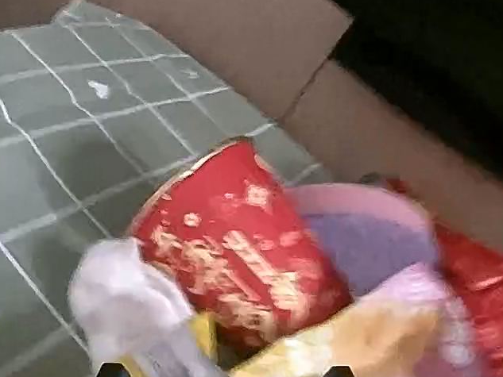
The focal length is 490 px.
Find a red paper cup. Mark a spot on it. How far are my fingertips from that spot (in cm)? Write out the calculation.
Where the fingertips would meet: pixel (221, 373), depth ≈ 13.1 cm
Red paper cup: pixel (223, 228), depth ≈ 17.7 cm
Ahead = object depth - fingertip depth = 17.7 - 13.1 = 4.6 cm
Right of the fingertips ≈ 0.1 cm
Down from the fingertips ≈ -4.1 cm
Straight-line distance = sqrt(ahead^2 + right^2 + down^2) = sqrt(4.6^2 + 0.1^2 + (-4.1)^2) = 6.2 cm
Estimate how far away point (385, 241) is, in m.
0.22
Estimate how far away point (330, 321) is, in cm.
17.3
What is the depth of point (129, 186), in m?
0.25
